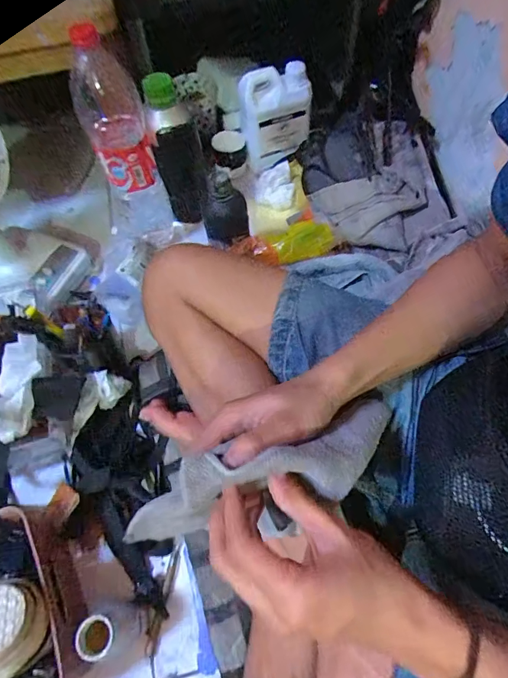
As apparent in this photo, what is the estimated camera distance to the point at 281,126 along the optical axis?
729mm

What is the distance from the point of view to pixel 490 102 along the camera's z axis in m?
0.621

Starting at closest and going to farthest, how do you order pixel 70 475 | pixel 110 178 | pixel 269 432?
1. pixel 269 432
2. pixel 70 475
3. pixel 110 178

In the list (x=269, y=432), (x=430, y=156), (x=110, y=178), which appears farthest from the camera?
(x=430, y=156)

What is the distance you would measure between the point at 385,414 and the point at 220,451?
207 millimetres

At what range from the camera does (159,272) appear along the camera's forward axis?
1.489 ft

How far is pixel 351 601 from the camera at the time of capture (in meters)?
0.216

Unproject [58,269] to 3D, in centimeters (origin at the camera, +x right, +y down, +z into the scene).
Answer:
(-30.7, -10.9, 63.1)

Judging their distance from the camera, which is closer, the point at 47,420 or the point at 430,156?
the point at 47,420

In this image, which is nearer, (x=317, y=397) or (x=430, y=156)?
(x=317, y=397)

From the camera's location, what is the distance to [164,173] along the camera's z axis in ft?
2.244

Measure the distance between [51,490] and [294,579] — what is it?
0.428 meters

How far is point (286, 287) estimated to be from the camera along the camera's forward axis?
0.448 meters

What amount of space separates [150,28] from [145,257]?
327mm

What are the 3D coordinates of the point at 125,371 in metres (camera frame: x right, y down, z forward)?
(-0.186, 0.048, 0.575)

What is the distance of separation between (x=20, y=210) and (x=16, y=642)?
2.262 ft

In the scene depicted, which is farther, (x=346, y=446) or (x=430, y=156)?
(x=430, y=156)

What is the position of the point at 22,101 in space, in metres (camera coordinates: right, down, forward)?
(-0.342, -0.350, 0.599)

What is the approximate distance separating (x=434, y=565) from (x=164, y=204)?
0.632 m

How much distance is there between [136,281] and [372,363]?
383 millimetres

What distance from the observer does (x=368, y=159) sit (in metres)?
0.746

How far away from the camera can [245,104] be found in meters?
0.747

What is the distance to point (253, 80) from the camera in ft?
2.252
